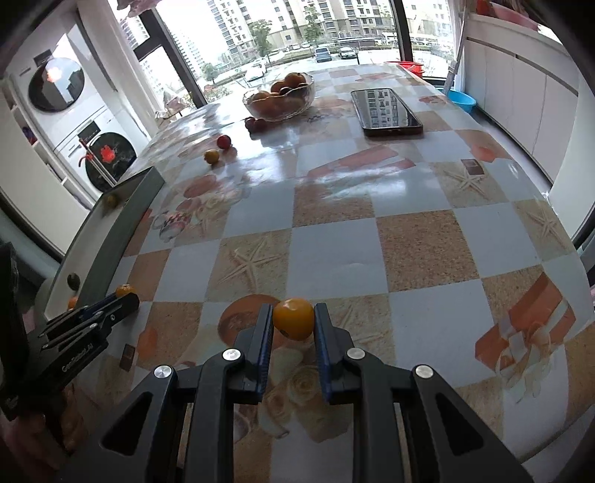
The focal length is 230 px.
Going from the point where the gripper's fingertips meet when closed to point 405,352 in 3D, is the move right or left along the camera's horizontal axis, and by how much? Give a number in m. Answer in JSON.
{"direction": "right", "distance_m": 0.062}

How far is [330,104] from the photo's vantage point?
313mm

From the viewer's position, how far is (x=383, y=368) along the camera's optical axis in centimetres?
6.5

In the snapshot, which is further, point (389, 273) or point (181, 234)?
point (181, 234)

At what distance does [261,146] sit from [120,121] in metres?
1.831

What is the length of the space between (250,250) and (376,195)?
11.4 centimetres

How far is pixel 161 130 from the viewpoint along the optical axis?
62.0cm

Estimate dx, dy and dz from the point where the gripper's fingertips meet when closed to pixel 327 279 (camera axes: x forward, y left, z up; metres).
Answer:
(0.020, -0.023, 0.019)

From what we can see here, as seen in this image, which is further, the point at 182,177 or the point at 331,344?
the point at 182,177

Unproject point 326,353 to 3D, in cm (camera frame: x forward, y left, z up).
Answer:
(7.7, -1.3, -3.6)

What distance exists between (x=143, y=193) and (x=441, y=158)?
1.269ft

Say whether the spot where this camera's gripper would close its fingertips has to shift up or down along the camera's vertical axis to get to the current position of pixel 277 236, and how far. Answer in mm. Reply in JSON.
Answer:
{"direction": "up", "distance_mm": 51}

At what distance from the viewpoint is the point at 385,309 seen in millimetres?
126

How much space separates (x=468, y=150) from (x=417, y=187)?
99mm

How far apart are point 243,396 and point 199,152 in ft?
1.279

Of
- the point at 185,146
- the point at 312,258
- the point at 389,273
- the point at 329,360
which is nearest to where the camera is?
the point at 329,360

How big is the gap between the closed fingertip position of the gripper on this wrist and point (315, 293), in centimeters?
2.5

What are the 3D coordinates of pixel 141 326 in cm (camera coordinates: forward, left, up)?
(17.1, 13.9, -6.7)

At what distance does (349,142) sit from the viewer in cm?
23.2

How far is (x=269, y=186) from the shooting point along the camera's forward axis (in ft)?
0.733

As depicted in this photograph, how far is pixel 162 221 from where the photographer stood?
0.257 m

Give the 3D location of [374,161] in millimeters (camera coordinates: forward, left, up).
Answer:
(201, -81, 91)

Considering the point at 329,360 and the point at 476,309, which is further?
the point at 476,309

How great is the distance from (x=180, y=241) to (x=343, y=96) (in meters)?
0.351

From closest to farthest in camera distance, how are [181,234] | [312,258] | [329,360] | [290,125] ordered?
[329,360] < [312,258] < [181,234] < [290,125]

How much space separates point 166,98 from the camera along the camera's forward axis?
4.013 feet

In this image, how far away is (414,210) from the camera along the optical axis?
0.158m
